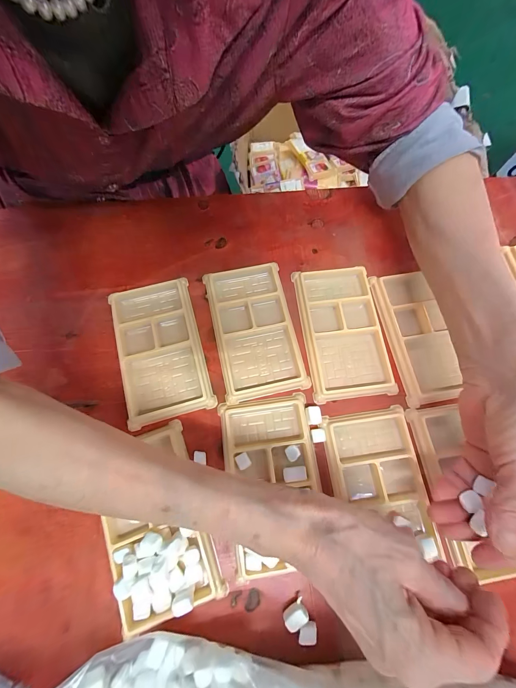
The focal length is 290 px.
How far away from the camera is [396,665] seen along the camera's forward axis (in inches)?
5.12

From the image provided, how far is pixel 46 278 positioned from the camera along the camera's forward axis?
0.302m

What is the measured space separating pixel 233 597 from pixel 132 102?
0.367m

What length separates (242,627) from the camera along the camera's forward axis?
21.8 cm

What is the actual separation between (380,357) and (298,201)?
20.4 cm

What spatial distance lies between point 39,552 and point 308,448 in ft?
0.742

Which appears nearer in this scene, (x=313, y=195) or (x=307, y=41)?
(x=307, y=41)

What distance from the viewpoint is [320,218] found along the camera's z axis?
13.24 inches

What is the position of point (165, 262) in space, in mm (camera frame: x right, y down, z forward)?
(-101, -89, 315)

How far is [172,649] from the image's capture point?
0.194 meters

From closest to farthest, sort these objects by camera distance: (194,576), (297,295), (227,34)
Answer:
(227,34)
(194,576)
(297,295)

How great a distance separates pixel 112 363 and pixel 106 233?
156 mm

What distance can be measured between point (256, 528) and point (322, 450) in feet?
0.416

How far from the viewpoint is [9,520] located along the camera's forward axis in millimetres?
227

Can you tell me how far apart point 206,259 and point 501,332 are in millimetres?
261

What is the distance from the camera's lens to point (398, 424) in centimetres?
26.1

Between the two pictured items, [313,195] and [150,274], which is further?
[313,195]

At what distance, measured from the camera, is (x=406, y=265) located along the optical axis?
0.320 m

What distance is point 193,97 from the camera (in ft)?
0.641

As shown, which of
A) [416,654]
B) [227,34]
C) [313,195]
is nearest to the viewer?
[416,654]

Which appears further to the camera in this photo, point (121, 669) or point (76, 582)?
point (76, 582)

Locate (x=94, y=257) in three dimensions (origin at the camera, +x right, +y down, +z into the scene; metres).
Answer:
(-0.179, -0.095, 0.316)

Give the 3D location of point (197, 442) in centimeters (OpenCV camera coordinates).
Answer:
(-5.3, 8.7, 25.5)
